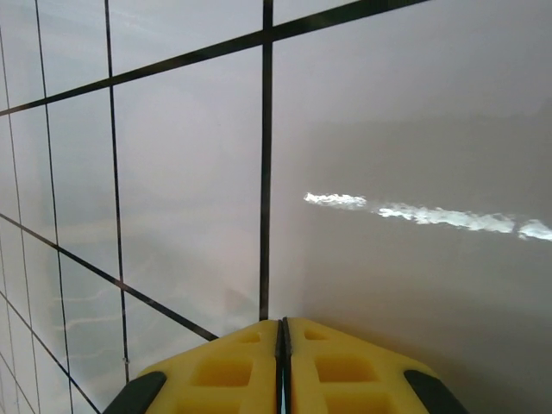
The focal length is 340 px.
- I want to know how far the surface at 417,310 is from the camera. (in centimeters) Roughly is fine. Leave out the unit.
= 7
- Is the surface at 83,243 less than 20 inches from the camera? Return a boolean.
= True
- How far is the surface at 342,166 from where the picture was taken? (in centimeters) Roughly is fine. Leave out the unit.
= 8
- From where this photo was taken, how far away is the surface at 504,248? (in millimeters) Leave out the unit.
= 62
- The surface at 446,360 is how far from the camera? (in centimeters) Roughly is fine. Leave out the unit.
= 7
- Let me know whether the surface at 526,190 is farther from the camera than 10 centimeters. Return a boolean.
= False
